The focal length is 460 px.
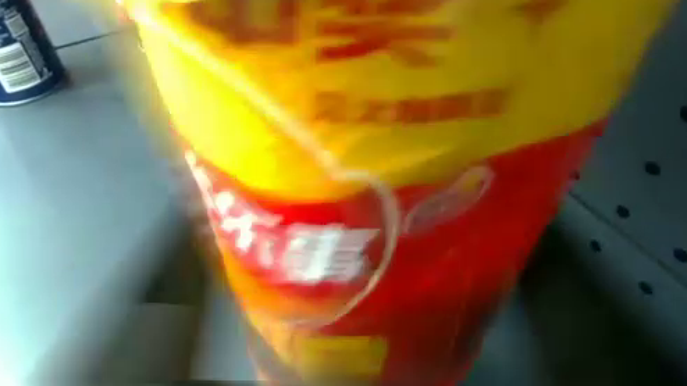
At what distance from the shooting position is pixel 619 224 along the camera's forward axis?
0.661ft

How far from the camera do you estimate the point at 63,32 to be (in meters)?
0.435

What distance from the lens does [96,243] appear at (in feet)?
0.843

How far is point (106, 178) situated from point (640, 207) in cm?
29.5

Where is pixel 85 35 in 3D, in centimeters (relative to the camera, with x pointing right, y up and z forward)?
(-25.1, 15.3, 43.1)

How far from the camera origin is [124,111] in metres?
0.344

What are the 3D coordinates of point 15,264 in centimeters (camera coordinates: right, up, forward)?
(-18.1, -4.0, 24.5)

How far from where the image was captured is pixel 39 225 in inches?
10.45

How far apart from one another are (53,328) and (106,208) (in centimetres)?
8.0

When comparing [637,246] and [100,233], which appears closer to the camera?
[637,246]

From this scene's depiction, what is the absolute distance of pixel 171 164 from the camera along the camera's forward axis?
30.2cm

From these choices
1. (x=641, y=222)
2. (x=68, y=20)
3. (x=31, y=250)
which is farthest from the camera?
(x=68, y=20)

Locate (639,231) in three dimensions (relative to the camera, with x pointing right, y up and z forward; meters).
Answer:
(0.122, -0.016, 0.195)

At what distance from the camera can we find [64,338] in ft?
0.710

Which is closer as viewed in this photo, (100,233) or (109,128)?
(100,233)

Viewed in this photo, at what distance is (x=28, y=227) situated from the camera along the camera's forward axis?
26.4cm

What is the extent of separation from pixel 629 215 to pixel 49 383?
26.5 centimetres

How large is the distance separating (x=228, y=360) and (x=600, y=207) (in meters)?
0.175

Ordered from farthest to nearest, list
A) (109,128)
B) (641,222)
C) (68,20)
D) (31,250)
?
(68,20)
(109,128)
(31,250)
(641,222)

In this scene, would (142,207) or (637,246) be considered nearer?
(637,246)

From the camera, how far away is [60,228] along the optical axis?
264 millimetres

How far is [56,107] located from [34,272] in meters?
0.162

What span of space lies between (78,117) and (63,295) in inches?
6.43
